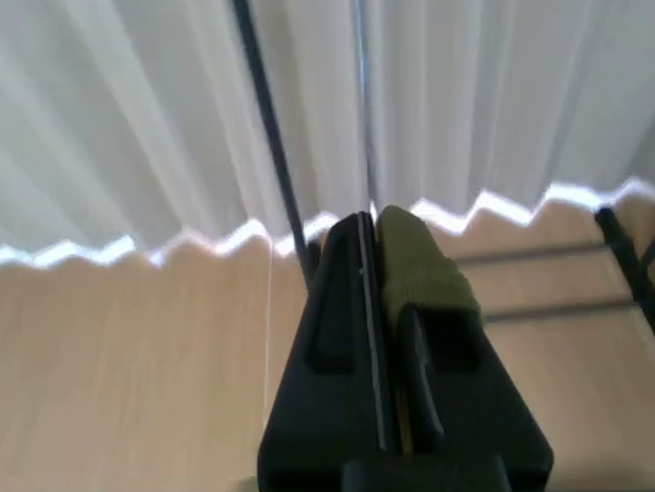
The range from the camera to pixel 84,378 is 113.6 cm.
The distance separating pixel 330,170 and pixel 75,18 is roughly 57.8 cm.
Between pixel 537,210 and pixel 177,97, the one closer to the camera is pixel 177,97.
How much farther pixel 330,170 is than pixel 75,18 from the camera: 29.0 cm.
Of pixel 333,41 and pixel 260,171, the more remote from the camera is pixel 260,171.
